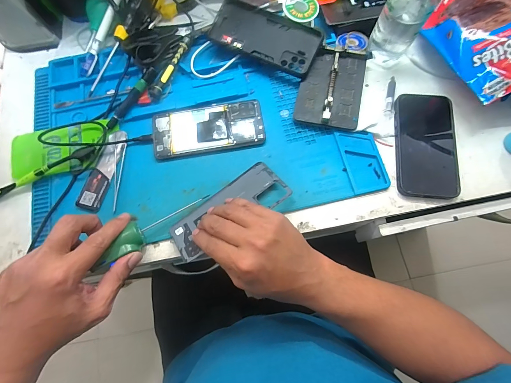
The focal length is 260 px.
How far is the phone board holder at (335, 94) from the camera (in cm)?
37.1
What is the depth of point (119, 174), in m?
0.355
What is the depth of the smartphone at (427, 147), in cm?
34.9
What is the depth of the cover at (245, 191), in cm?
33.3
